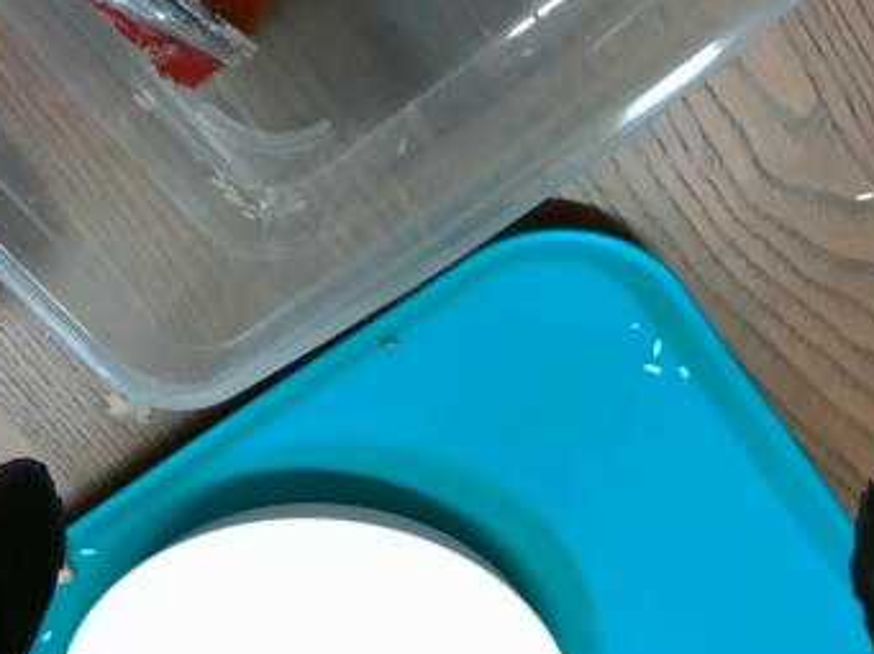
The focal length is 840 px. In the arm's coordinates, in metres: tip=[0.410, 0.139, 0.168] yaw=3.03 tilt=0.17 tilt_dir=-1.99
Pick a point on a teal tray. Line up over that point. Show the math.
Teal tray: pixel (536, 414)
Where the gripper would land: (433, 159)
Offset right in the image ≈ 0.035 m
Offset up in the image ≈ -0.090 m
Image right, in the arm's axes = (cos(yaw), sin(yaw)) = (cos(3.03), sin(3.03)) = (-0.994, 0.111)
Image up, in the arm's axes = (-sin(yaw), cos(yaw)) = (-0.111, -0.994)
Move = offset right * image right + offset up * image up = 0.035 * (-0.994, 0.111) + (-0.090) * (-0.111, -0.994) = (-0.025, 0.093) m
New position = tip + move = (0.410, 0.139) + (-0.025, 0.093) = (0.385, 0.232) m
Length of the move = sqrt((-0.025)^2 + 0.093^2) = 0.096 m
Lined up already (within 0.02 m)? 0.096 >= 0.02, so no
